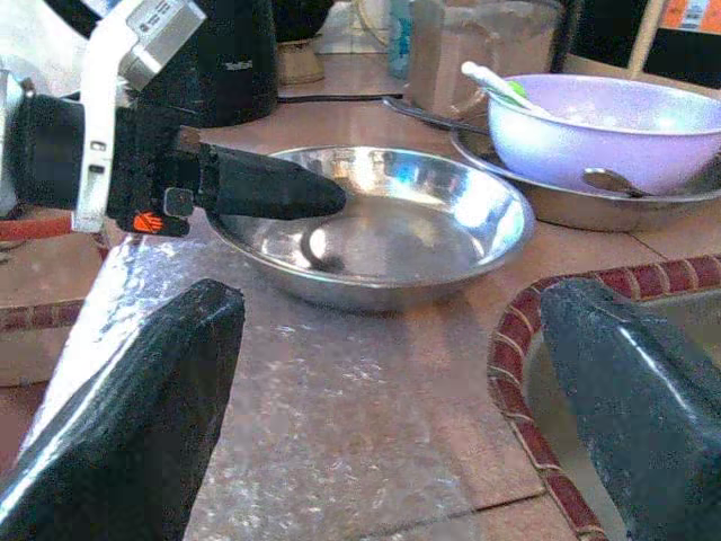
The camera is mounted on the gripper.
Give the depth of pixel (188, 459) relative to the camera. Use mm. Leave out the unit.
70
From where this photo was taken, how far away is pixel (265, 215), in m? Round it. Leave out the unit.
0.22
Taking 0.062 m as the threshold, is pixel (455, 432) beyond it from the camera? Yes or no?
Yes.
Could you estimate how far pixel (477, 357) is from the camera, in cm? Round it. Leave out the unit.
18
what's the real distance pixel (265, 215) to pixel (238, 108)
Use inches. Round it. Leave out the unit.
10
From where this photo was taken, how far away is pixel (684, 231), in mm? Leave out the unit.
273
